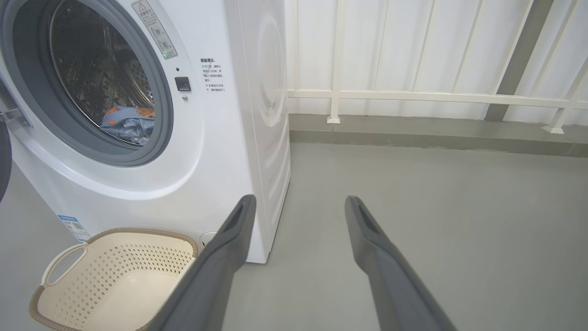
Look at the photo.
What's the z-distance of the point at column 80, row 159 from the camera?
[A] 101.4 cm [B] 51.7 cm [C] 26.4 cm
[B]
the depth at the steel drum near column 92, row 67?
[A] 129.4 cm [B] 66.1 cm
[B]
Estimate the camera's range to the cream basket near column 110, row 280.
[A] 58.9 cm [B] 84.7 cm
[A]
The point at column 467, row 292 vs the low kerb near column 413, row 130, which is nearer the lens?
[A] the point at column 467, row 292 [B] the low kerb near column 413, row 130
[A]
